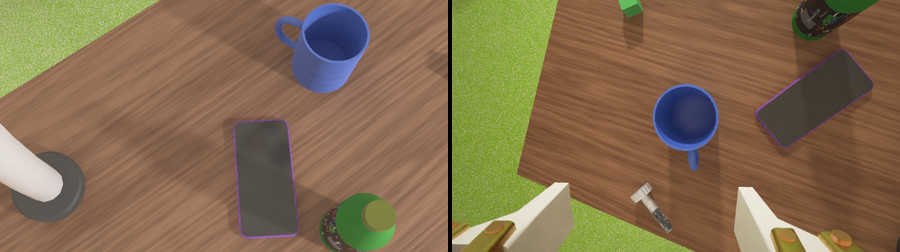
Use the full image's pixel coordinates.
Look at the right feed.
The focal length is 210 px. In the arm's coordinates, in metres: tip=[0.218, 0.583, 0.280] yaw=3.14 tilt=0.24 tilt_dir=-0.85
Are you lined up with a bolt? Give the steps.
Bolt: at (651, 205)
Where the gripper would land: (697, 135)
Gap right in the image ≈ -0.073 m
Gap up in the image ≈ -0.120 m
Image right, in the arm's axes = (cos(yaw), sin(yaw)) = (cos(3.14), sin(3.14)) = (-1.000, 0.002)
Image up, in the arm's axes = (-sin(yaw), cos(yaw)) = (-0.002, -1.000)
Move = gap right × image right + gap up × image up = -0.073 × (-1.000, 0.002) + (-0.120) × (-0.002, -1.000) = (0.073, 0.120) m
Target = tip + move = (0.218, 0.583) + (0.073, 0.120) = (0.291, 0.703) m
Length of the move = √(0.073² + 0.120²) = 0.140 m
Lined up (within 0.02 m)? 0.140 ≥ 0.02, so no
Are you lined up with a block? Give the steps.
Block: at (630, 7)
Where the gripper would land: (697, 135)
Gap right in the image ≈ -0.109 m
Gap up in the image ≈ 0.203 m
Image right, in the arm's axes = (cos(yaw), sin(yaw)) = (cos(3.14), sin(3.14)) = (-1.000, 0.002)
Image up, in the arm's axes = (-sin(yaw), cos(yaw)) = (-0.002, -1.000)
Move = gap right × image right + gap up × image up = -0.109 × (-1.000, 0.002) + 0.203 × (-0.002, -1.000) = (0.109, -0.203) m
Target = tip + move = (0.218, 0.583) + (0.109, -0.203) = (0.327, 0.380) m
Length of the move = √(0.109² + (-0.203)²) = 0.230 m
Lined up (within 0.02 m)? 0.230 ≥ 0.02, so no
